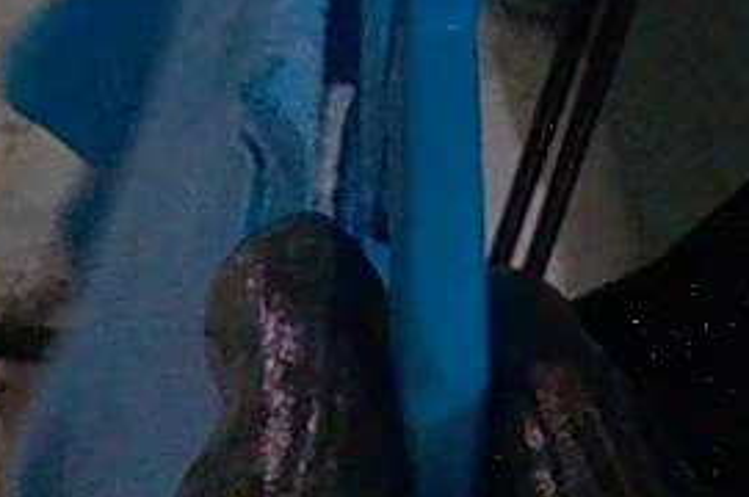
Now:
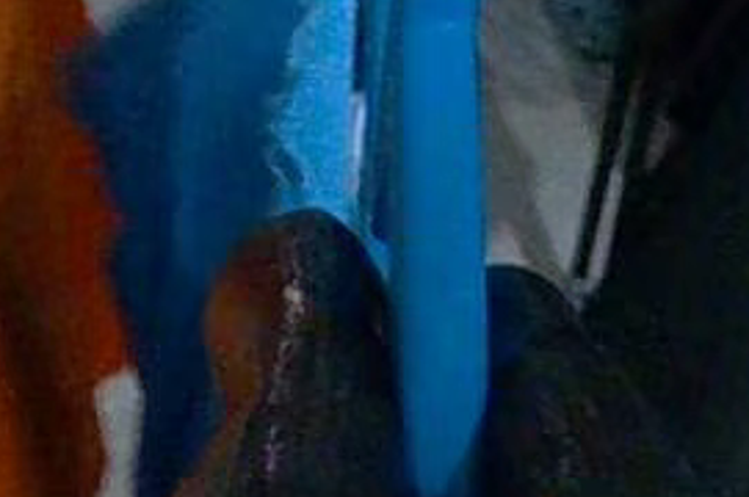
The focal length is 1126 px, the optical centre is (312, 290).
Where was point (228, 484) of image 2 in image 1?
on the gripper
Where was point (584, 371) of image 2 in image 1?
on the gripper
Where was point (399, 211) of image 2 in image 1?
on the gripper
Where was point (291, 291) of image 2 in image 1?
on the gripper
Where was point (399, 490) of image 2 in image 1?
on the gripper
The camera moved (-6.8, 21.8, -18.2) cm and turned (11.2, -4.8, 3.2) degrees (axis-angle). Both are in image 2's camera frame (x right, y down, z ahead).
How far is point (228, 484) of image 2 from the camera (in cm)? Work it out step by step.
Same point in image 1: it moves with the camera, so can't triangulate
Depth by eye: about 6.4 cm
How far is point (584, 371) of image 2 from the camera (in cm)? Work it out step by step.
Same point in image 1: it moves with the camera, so can't triangulate
Depth by eye: about 7.1 cm
